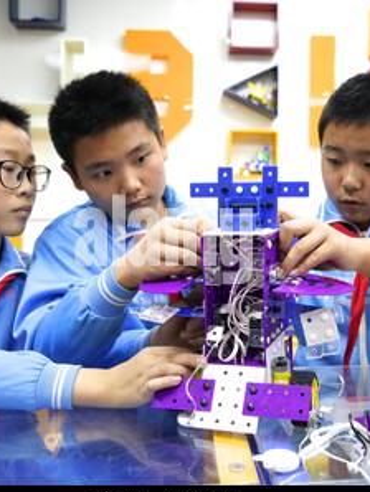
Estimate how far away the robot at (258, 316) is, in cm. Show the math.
Edges: (228, 166), (228, 432)
True size ≈ 31.1 cm
Apparent size = 432 − 166 = 266 px
Focal length ≈ 510 px
Depth = focal length × true size ÷ apparent size = 510 × 31.1 ÷ 266 = 59.6 cm
